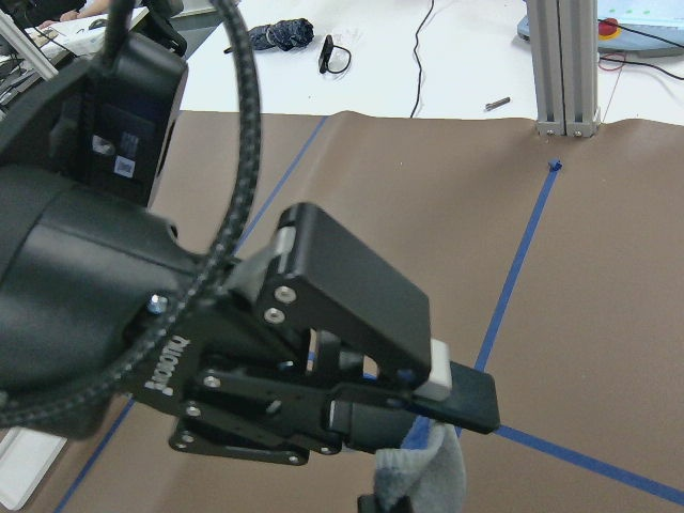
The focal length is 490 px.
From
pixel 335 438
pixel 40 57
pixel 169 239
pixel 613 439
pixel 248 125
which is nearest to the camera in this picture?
pixel 248 125

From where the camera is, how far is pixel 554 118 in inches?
23.77

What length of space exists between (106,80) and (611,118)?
765mm

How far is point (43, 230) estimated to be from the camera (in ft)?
0.45

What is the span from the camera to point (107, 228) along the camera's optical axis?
0.14 m

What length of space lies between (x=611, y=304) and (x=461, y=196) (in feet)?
0.74

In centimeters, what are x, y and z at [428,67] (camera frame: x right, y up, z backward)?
(17.3, 38.3, -101.1)

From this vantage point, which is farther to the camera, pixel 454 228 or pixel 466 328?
pixel 454 228

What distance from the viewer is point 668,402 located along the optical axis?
413 mm

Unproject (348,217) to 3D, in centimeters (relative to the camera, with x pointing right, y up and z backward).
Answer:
(0.8, 5.2, -68.7)

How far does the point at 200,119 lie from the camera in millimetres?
1023

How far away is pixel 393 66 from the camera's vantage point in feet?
3.48

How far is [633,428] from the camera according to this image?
16.21 inches

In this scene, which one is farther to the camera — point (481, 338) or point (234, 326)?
point (481, 338)

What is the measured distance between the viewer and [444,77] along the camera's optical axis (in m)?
0.97

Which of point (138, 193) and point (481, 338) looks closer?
point (138, 193)

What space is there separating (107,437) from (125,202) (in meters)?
0.57

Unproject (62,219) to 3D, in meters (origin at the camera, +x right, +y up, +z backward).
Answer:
(-0.080, 0.010, -0.140)

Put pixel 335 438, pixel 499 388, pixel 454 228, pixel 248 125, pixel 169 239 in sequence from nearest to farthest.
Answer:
pixel 248 125, pixel 169 239, pixel 335 438, pixel 499 388, pixel 454 228

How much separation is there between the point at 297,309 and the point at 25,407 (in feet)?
0.26

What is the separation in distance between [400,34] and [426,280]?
2.517ft

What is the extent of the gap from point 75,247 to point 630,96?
84.0 centimetres

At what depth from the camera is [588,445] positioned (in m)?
0.42
